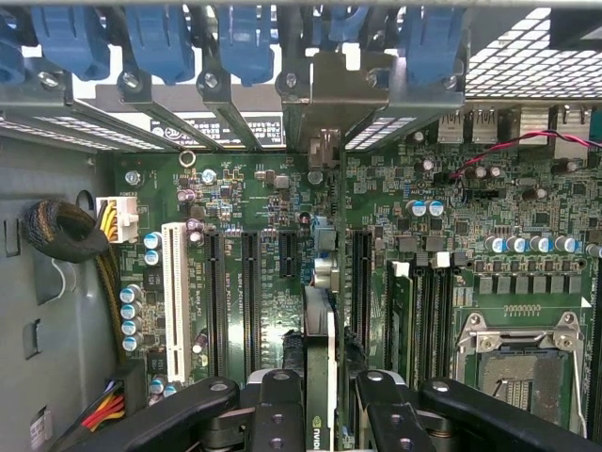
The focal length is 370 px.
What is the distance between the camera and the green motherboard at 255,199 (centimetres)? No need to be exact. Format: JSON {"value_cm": 21}
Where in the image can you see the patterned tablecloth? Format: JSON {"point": null}
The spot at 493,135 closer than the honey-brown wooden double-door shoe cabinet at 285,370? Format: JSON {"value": null}
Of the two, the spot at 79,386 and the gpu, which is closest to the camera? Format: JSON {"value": "gpu"}
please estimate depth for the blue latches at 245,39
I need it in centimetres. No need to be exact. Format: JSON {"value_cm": 8}
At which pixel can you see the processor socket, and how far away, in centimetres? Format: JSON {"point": [527, 363], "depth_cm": 22}
